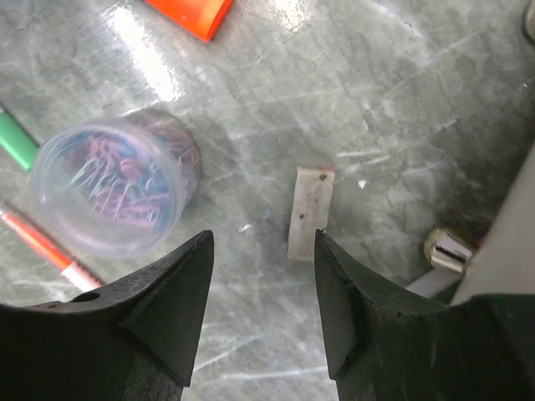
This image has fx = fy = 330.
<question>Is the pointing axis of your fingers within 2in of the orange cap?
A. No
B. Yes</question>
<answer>A</answer>
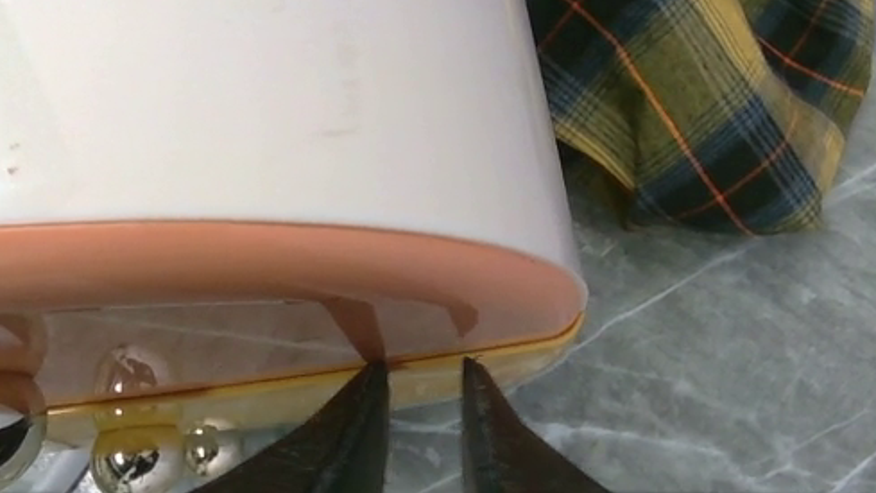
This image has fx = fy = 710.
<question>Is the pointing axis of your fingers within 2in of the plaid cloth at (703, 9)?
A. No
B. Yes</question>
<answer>A</answer>
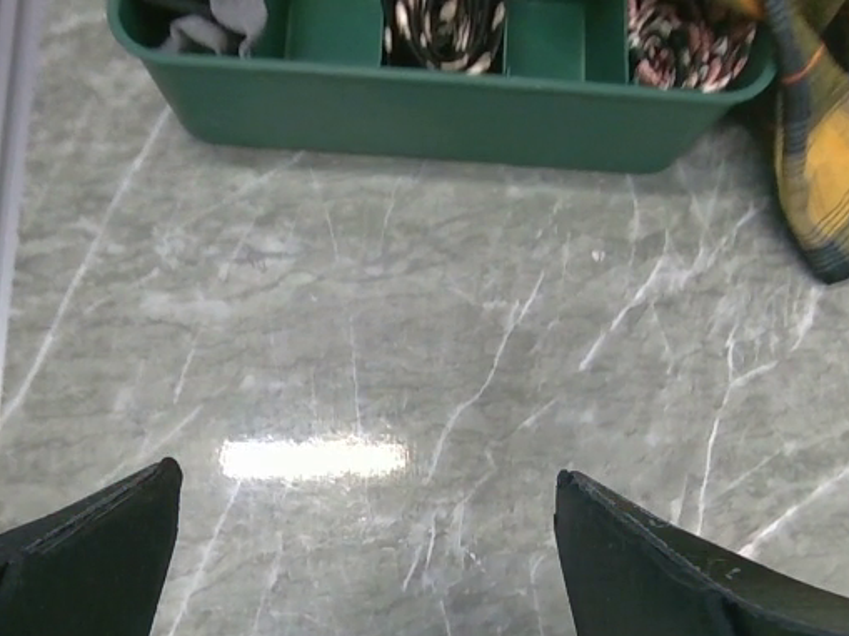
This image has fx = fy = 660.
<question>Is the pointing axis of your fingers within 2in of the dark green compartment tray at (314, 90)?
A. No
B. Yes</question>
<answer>B</answer>
